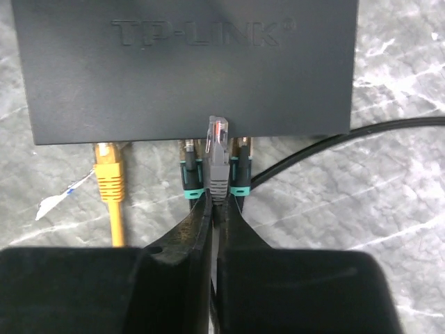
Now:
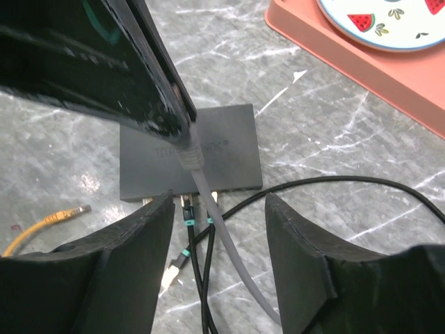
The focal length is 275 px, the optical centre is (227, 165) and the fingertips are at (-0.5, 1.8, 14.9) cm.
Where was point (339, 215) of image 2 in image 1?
[440, 182]
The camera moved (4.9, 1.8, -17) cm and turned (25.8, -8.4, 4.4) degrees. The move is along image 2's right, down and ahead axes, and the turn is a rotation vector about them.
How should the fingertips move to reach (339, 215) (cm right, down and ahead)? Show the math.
Same point in image 1: (440, 182)
Lens distortion: small
With the camera's turn undone = (440, 182) rotated by (-25.8, 8.4, -4.4) degrees = (559, 309)
Shift in x = 559 - 339 = 220 px
Pixels from centre = 559 - 227 = 332 px
Depth = (focal length · move right - pixels from centre · move ahead) / shift = (275 · 4.9 - 332 · (-17)) / 220 = (1347.5 - (-5644)) / 220 = 6991.5 / 220 = 31.8 cm
Right of the camera = (x - centre x) · depth / focal length = (339 - 227) · 31.8 / 275 = 13.0 cm
Down from the camera = (y - centre y) · depth / focal length = (215 - 165) · 31.8 / 275 = 5.8 cm
From the fingertips = (right, down, depth) - fingertips = (13.0, 5.8, 31.8) - (-0.5, 1.8, 14.9) = (13.5, 4.0, 16.9) cm
Is that point where the fingertips would close? no
